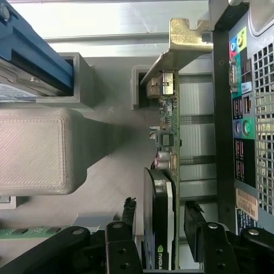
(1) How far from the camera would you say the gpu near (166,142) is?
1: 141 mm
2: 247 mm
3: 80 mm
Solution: 1
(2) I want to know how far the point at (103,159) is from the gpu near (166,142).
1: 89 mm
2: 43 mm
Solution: 1
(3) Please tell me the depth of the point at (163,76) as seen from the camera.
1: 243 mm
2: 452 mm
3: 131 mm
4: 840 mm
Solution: 3
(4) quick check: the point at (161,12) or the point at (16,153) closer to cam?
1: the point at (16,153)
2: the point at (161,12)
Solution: 1
